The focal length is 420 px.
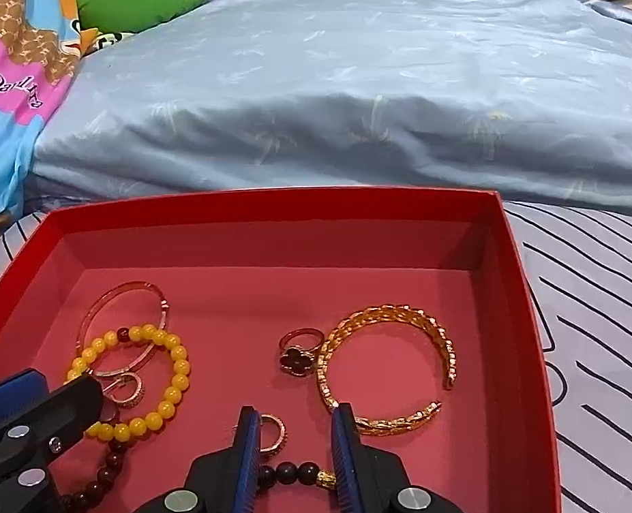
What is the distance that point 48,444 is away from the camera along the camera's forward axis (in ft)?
0.305

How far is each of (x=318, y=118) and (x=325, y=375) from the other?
0.217 m

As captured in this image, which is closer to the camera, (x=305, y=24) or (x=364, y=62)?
(x=364, y=62)

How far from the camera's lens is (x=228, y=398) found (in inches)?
6.53

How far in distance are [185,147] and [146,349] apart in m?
0.216

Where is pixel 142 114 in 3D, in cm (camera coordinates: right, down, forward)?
(-15.3, -13.3, 34.3)

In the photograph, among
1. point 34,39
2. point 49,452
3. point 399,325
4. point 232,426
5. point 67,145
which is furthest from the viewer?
point 34,39

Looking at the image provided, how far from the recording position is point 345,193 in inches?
7.29

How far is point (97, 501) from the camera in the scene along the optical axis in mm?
132

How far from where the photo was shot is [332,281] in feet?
0.681

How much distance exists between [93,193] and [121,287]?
21.7cm

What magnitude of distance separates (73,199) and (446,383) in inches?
15.97

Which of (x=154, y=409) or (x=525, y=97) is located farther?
(x=525, y=97)

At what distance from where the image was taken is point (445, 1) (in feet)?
2.094

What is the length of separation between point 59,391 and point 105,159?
1.002 feet

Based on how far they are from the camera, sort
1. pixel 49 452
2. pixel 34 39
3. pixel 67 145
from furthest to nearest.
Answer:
pixel 34 39
pixel 67 145
pixel 49 452

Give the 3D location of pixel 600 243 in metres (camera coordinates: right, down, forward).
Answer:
(0.169, -0.014, 0.211)

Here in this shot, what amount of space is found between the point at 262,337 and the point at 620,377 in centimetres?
16.7

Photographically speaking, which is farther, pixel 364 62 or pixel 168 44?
pixel 168 44

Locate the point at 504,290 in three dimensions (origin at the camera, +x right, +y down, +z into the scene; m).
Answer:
(0.076, 0.012, 0.158)

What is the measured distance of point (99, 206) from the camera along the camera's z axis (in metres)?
0.207

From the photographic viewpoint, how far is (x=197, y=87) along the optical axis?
14.38 inches

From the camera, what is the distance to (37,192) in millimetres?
392
